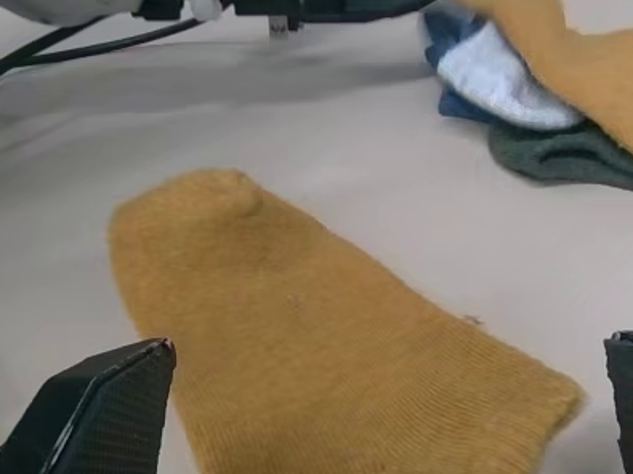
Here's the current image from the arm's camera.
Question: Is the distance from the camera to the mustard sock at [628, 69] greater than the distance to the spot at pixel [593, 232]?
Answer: yes

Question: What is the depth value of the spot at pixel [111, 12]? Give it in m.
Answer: approximately 0.289 m

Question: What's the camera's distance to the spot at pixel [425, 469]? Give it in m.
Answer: approximately 0.132 m

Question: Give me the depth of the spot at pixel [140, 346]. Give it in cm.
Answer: approximately 9.3 cm

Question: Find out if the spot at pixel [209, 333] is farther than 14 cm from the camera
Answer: yes

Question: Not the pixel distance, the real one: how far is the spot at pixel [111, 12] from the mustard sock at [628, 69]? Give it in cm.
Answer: approximately 21.8 cm

